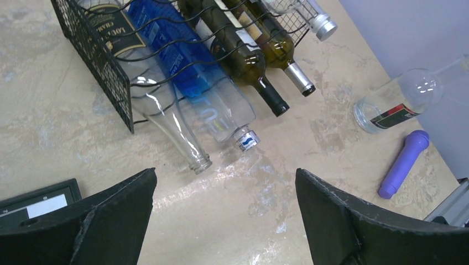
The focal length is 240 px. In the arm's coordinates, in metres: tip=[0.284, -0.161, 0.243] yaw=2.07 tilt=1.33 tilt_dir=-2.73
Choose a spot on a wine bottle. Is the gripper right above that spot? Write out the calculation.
Wine bottle: pixel (243, 64)
Spot straight below the gripper: (175, 219)
Error right in the picture ≈ 0.076 m
Error up in the picture ≈ 0.251 m
Picture right, in the arm's axes = (cos(yaw), sin(yaw)) = (cos(2.07), sin(2.07)) = (-0.479, 0.878)
Picture up, in the arm's axes = (-sin(yaw), cos(yaw)) = (-0.878, -0.479)
Move = error right × picture right + error up × picture up = 0.076 × (-0.479, 0.878) + 0.251 × (-0.878, -0.479) = (-0.257, -0.054) m
New position = tip + move = (0.284, -0.161) + (-0.257, -0.054) = (0.027, -0.215) m
Length of the move = √((-0.257)² + (-0.054)²) = 0.263 m
Lined up (within 0.02 m)? 0.263 ≥ 0.02, so no
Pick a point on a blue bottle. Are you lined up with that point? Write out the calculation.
Blue bottle: pixel (220, 104)
Spot straight below the gripper: (175, 219)
Error right in the picture ≈ 0.036 m
Error up in the picture ≈ 0.157 m
Picture right, in the arm's axes = (cos(yaw), sin(yaw)) = (cos(2.07), sin(2.07)) = (-0.479, 0.878)
Picture up, in the arm's axes = (-sin(yaw), cos(yaw)) = (-0.878, -0.479)
Move = error right × picture right + error up × picture up = 0.036 × (-0.479, 0.878) + 0.157 × (-0.878, -0.479) = (-0.155, -0.044) m
New position = tip + move = (0.284, -0.161) + (-0.155, -0.044) = (0.129, -0.205) m
Length of the move = √((-0.155)² + (-0.044)²) = 0.161 m
Lined up (within 0.02 m)? 0.161 ≥ 0.02, so no
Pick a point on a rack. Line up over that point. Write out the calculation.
Rack: pixel (88, 42)
Spot straight below the gripper: (175, 219)
Error right in the picture ≈ -0.140 m
Error up in the picture ≈ 0.178 m
Picture right, in the arm's axes = (cos(yaw), sin(yaw)) = (cos(2.07), sin(2.07)) = (-0.479, 0.878)
Picture up, in the arm's axes = (-sin(yaw), cos(yaw)) = (-0.878, -0.479)
Move = error right × picture right + error up × picture up = -0.140 × (-0.479, 0.878) + 0.178 × (-0.878, -0.479) = (-0.089, -0.208) m
New position = tip + move = (0.284, -0.161) + (-0.089, -0.208) = (0.195, -0.369) m
Length of the move = √((-0.089)² + (-0.208)²) = 0.226 m
Lined up to begin with (within 0.02 m)? 0.226 ≥ 0.02, so no
